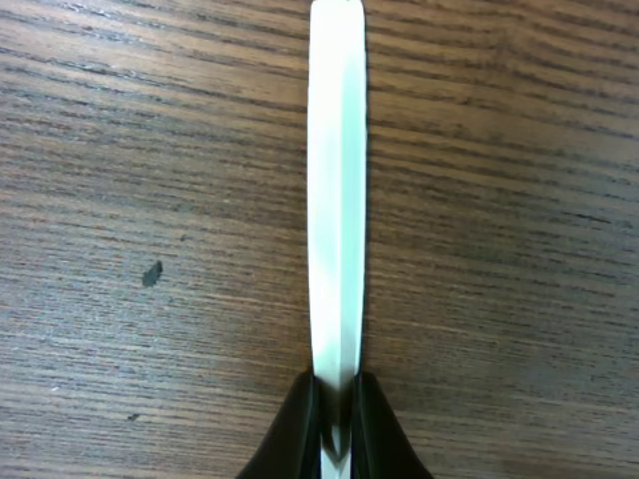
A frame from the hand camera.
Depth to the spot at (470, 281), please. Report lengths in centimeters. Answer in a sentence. Relative to the camera, the spot at (470, 281) sits at a depth of 9.1 cm.
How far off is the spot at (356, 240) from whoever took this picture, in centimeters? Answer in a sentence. From where the picture was taken, the spot at (356, 240) is about 8.6 cm away.
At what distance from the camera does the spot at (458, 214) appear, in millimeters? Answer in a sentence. The range from the camera to the spot at (458, 214) is 86 mm.
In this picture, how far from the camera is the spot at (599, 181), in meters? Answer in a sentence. Looking through the camera, the spot at (599, 181) is about 0.085 m away.
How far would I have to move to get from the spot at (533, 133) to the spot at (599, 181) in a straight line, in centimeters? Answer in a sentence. A straight line from the spot at (533, 133) to the spot at (599, 181) would be 1.8 cm long.
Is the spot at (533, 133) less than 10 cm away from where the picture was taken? yes
